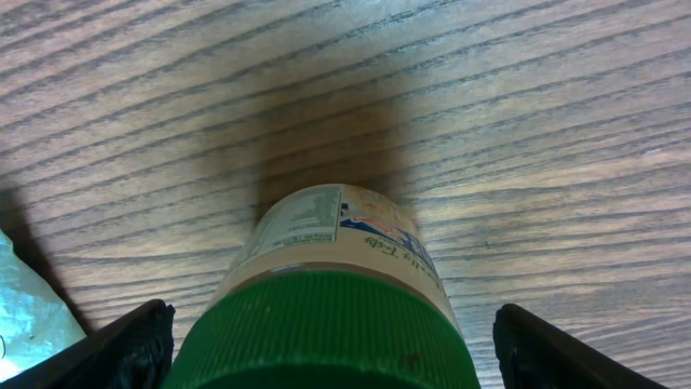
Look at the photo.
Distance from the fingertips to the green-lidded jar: 3.6 centimeters.
